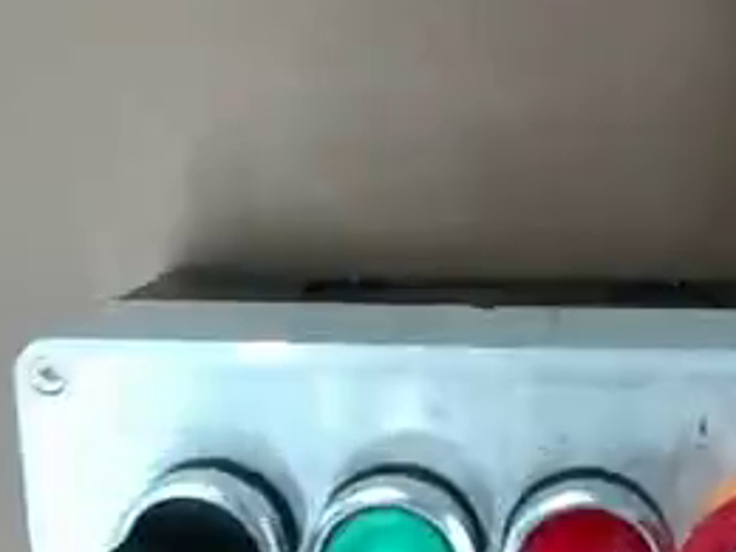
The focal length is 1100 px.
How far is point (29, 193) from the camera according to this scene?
0.270 metres

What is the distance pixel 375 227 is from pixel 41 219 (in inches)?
3.05

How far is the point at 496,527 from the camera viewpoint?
191mm

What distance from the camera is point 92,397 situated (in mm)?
205

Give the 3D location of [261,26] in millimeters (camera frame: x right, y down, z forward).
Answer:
(-22, -55, 252)

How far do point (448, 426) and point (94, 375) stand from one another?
0.063m

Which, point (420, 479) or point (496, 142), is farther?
point (496, 142)

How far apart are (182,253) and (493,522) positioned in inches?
4.30

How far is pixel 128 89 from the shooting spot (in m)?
0.261

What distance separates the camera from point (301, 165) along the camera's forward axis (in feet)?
0.841

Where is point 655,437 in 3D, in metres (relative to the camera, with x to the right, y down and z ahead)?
(0.049, 0.028, 0.184)

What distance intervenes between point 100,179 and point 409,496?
119mm

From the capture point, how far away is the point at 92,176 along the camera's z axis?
0.874 feet

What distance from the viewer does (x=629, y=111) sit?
24.0 cm

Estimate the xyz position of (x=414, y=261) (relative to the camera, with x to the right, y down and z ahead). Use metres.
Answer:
(0.011, -0.003, 0.255)

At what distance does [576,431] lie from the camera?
7.37 inches

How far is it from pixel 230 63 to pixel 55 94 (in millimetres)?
41

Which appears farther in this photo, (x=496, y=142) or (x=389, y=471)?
(x=496, y=142)

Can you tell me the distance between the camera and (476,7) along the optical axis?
242 millimetres

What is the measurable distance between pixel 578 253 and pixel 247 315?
78 millimetres

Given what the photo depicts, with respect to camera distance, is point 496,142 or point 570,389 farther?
point 496,142
